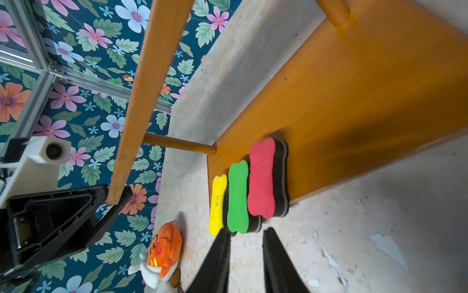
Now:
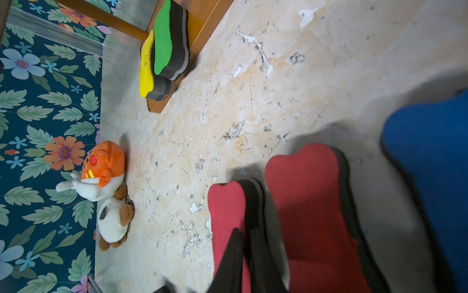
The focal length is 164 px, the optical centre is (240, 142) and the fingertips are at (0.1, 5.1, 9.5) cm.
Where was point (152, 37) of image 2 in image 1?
[225, 184]
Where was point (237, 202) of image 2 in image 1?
out of view
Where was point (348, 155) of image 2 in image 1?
out of view
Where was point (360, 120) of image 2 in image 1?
out of view
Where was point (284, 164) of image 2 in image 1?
out of view
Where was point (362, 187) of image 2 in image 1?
out of view
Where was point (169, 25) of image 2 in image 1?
[246, 191]
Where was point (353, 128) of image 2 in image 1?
out of view
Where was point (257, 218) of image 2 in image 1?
out of view
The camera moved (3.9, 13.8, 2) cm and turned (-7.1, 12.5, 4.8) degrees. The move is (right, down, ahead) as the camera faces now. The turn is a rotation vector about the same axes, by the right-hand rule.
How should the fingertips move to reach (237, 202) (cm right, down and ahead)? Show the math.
In image 1: out of view, so can't triangulate
Estimated depth ≈ 9.5 cm
Right of the camera ≈ -0.2 cm
Down from the camera ≈ 3.2 cm
Offset = (right, down, depth) − fingertips = (-0.2, 3.2, 9.5) − (0.1, 5.1, 9.5) = (-0.3, -1.9, 0.0) cm
Between the fingers? maybe
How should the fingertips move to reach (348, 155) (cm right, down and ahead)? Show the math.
In image 1: out of view, so can't triangulate
Estimated depth ≈ 8.1 cm
Right of the camera = (x − centre x) × depth ÷ focal length = (348 − 240) × 8.1 ÷ 164 = 5.3 cm
Down from the camera = (y − centre y) × depth ÷ focal length = (155 − 142) × 8.1 ÷ 164 = 0.6 cm
Offset = (right, down, depth) − fingertips = (5.3, 0.6, 8.1) − (0.1, 5.1, 9.5) = (5.2, -4.5, -1.4) cm
Between the fingers? no
